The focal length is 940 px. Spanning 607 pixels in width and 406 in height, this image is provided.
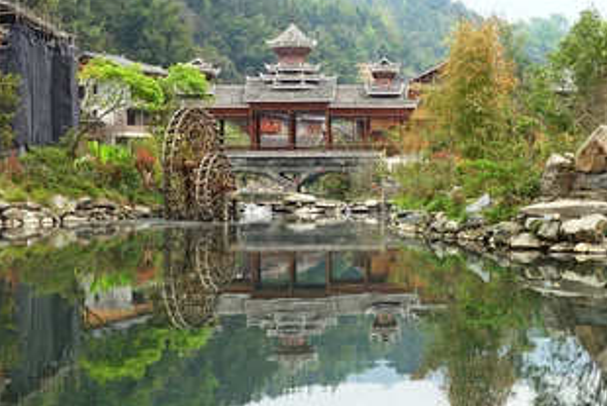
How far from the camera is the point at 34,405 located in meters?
7.66

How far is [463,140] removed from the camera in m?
27.6

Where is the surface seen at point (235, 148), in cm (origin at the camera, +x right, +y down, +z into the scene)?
(-307, -252, 4373)

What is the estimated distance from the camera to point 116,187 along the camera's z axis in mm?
34370

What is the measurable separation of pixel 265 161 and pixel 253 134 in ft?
9.04

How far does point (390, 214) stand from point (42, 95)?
1382cm

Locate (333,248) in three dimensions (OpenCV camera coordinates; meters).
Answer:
(0.74, 1.09, 22.79)

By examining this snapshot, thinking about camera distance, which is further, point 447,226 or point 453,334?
point 447,226

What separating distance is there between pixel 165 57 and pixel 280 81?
18090mm

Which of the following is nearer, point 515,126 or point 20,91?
point 515,126

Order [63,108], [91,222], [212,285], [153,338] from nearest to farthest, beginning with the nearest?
[153,338], [212,285], [91,222], [63,108]

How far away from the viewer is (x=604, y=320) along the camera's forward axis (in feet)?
35.4

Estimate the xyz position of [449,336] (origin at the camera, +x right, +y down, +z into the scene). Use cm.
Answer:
(164, 150, 1051)

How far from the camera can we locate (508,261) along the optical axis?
58.7 feet

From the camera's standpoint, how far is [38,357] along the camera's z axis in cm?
944

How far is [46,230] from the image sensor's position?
26.1m

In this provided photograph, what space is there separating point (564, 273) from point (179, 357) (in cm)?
839

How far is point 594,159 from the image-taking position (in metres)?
20.0

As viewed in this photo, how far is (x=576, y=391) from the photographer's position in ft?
25.6

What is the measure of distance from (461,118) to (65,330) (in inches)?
724

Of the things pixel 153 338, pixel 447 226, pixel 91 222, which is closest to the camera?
pixel 153 338

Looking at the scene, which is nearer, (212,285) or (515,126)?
(212,285)

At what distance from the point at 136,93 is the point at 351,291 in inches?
922
